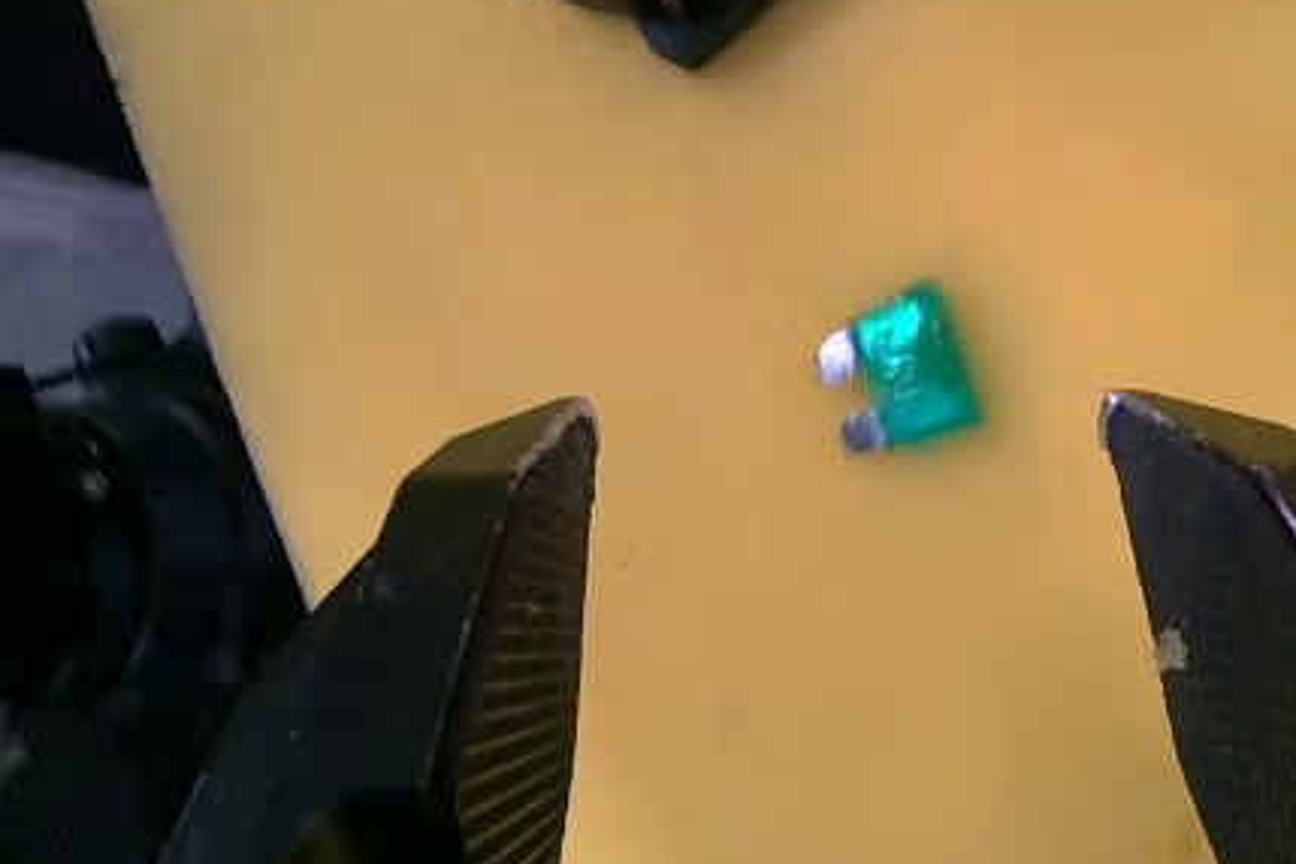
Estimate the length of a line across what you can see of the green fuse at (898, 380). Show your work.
Actual size ≈ 1.6 cm
Opposite edges: (875, 310), (919, 442)
Size in pixels = √((919 − 875)² + (442 − 310)²) = 139 px
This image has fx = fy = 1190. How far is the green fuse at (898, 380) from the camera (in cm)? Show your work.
Distance from the camera = focal length × actual size ÷ size in pixels = 1190 × 1.6 ÷ 139 = 13.7 cm
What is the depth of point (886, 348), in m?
0.139
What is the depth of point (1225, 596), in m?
0.082
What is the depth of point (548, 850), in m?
0.078
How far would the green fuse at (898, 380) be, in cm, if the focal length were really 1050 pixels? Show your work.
Distance from the camera = focal length × actual size ÷ size in pixels = 1050 × 1.6 ÷ 139 = 12.1 cm
